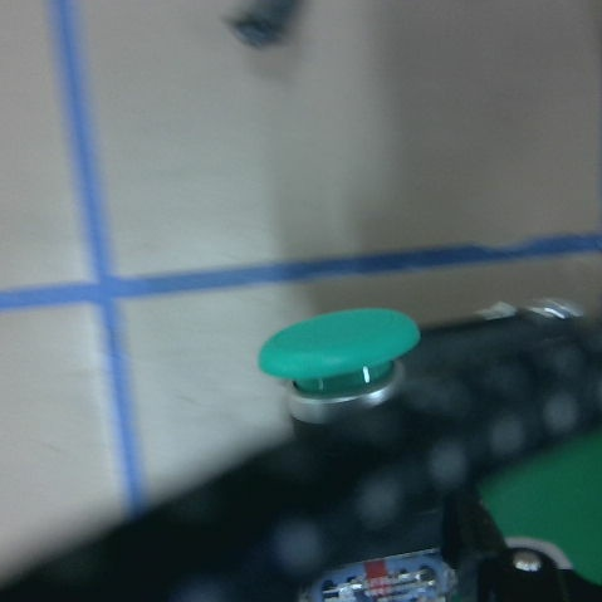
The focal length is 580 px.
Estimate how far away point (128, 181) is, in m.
0.260
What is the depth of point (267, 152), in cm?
25.9
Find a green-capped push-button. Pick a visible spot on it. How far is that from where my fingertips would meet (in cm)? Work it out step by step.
Where the fingertips would meet: at (370, 511), depth ≈ 16.0 cm
Green-capped push-button: at (334, 353), depth ≈ 16.8 cm
Forward = object depth − fingertip depth = 16.8 − 16.0 = 0.8 cm
Right of the fingertips ≈ -1.0 cm
Down from the fingertips ≈ -4.3 cm
Straight-line distance = √(forward² + right² + down²) = √(0.8² + (-1.0)² + (-4.3)²) = 4.5 cm
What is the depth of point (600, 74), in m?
0.256
